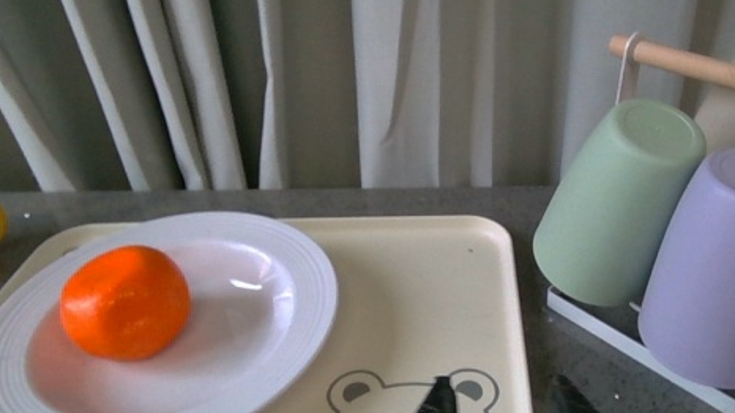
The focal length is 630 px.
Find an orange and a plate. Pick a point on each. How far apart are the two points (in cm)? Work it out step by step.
Orange: at (125, 301), depth ≈ 37.9 cm
Plate: at (59, 404), depth ≈ 36.1 cm
Difference in the image plane ≈ 6.5 cm
Depth difference = 37.9 − 36.1 = 1.8 cm
Straight-line distance = √(difference in the image plane² + depth difference²) = √(6.5² + 1.8²) = 6.7 cm
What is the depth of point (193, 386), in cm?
39.4
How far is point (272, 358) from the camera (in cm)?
39.5
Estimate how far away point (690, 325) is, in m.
0.306
